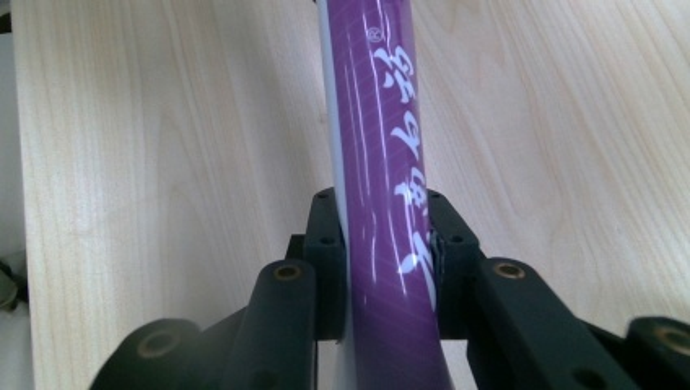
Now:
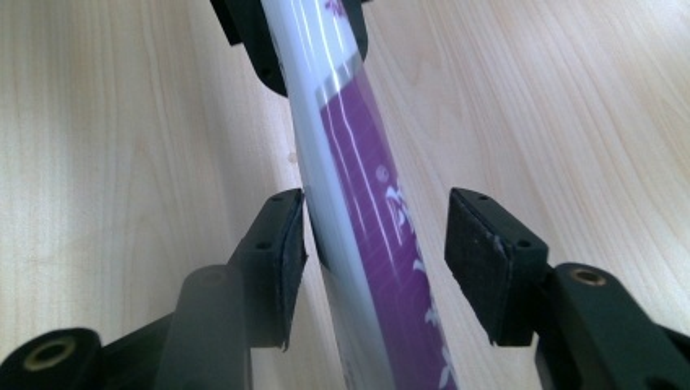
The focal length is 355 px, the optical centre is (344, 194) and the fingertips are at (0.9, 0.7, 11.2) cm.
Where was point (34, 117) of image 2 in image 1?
[63, 92]
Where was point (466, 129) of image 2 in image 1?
[510, 77]
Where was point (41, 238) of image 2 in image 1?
[79, 211]
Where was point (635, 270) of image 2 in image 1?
out of view
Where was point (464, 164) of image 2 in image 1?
[509, 117]
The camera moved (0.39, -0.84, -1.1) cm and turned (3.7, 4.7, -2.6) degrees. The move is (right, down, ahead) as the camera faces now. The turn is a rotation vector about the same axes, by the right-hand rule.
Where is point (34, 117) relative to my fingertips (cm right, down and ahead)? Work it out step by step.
Same point in image 1: (63, 92)
Lens distortion: small
Corrected for the turn = (63, 92) rotated by (-3.7, -4.7, 2.6) degrees = (23, 96)
Disparity in y = 96 − 117 = -21 px
Pixels from centre = 96 − 194 = -98 px
Depth = (focal length × move down − pixels from centre × move ahead) / disparity = (355 × (-0.84) − (-98) × (-1.1)) / (-21) = (-298.2 − 107.8) / (-21) = -406 / (-21) = 19.3 cm
Right of the camera = (x − centre x) × depth / focal length = (34 − 344) × 19.3 / 355 = -16.9 cm
Down from the camera = (y − centre y) × depth / focal length = (117 − 194) × 19.3 / 355 = -4.2 cm
Offset = (right, down, depth) − fingertips = (-16.9, -4.2, 19.3) − (0.9, 0.7, 11.2) = (-17.8, -4.9, 8.1) cm
Would closing now pinch that exact spot? no
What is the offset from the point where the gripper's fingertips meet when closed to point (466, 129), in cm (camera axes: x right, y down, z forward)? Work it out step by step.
Same point in image 1: (510, 77)
Lens distortion: small
Corrected for the turn = (510, 77) rotated by (-3.7, -4.7, 2.6) degrees = (477, 112)
Disparity in y = 112 − 129 = -17 px
Pixels from centre = 112 − 194 = -82 px
Depth = (focal length × move down − pixels from centre × move ahead) / disparity = (355 × (-0.84) − (-82) × (-1.1)) / (-17) = (-298.2 − 90.2) / (-17) = -388.4 / (-17) = 22.8 cm
Right of the camera = (x − centre x) × depth / focal length = (466 − 344) × 22.8 / 355 = 7.8 cm
Down from the camera = (y − centre y) × depth / focal length = (129 − 194) × 22.8 / 355 = -4.2 cm
Offset = (right, down, depth) − fingertips = (7.8, -4.2, 22.8) − (0.9, 0.7, 11.2) = (6.9, -4.9, 11.6) cm
Would closing now pinch that exact spot? no
